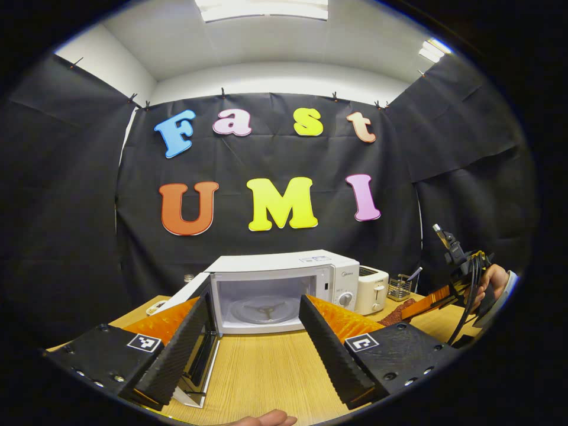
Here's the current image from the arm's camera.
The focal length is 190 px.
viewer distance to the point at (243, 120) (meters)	0.95
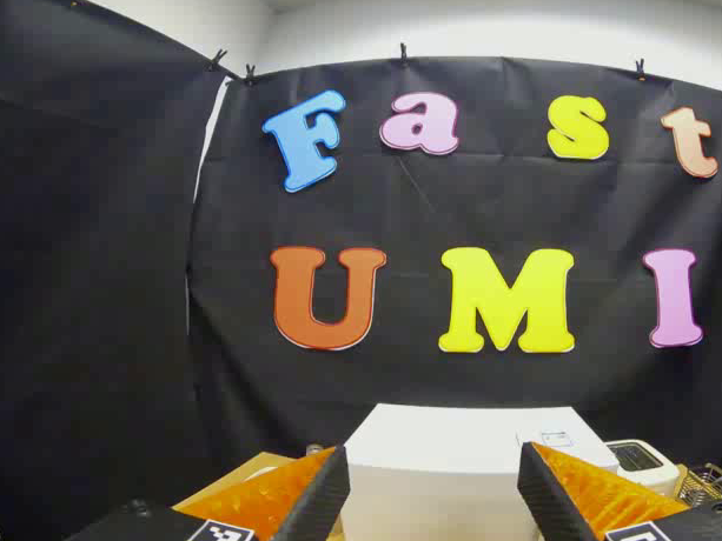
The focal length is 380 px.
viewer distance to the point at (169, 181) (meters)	0.90
